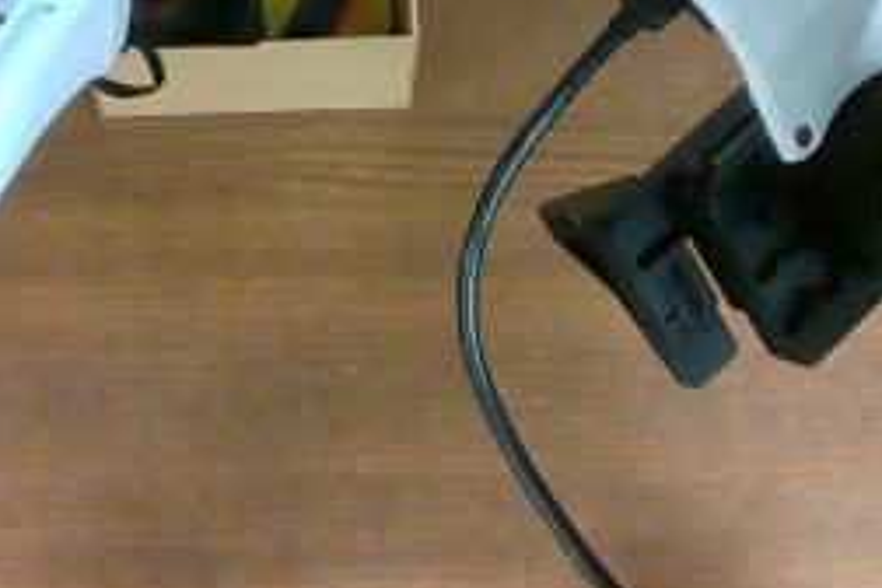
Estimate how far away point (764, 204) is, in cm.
42.6
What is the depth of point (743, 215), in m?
0.42
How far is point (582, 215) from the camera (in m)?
0.45
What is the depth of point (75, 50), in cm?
58.6
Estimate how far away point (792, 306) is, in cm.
43.5
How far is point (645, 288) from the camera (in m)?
0.44
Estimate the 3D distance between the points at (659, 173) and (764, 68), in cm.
12.0
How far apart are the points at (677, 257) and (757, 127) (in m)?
0.04
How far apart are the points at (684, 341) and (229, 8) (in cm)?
40.3
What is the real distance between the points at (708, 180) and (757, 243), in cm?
2.2
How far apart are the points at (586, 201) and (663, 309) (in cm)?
3.9
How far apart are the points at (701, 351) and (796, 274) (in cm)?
3.9
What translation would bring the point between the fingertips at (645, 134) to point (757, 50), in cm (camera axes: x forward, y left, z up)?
0.4, -3.8, 2.8
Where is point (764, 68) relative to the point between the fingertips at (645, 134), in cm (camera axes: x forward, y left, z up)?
0.7, -4.1, 2.2
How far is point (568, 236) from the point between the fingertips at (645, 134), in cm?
5.1
